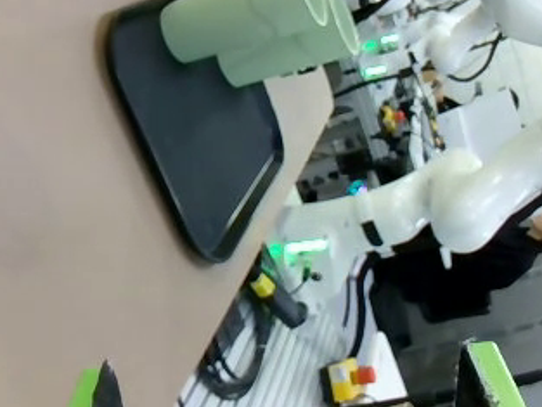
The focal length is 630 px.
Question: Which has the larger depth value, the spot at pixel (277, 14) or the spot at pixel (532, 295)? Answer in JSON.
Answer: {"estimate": "spot at pixel (532, 295)"}

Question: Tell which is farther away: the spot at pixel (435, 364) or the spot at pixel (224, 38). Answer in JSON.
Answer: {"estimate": "spot at pixel (435, 364)"}

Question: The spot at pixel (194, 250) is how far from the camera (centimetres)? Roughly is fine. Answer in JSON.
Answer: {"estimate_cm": 60}

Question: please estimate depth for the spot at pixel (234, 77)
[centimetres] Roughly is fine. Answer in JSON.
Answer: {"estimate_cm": 76}

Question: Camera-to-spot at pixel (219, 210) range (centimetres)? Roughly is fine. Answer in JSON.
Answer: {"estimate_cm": 66}

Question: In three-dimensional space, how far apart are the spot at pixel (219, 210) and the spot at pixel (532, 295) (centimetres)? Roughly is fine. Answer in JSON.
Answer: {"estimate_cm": 419}

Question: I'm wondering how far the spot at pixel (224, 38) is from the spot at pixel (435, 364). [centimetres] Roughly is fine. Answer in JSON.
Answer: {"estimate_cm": 384}

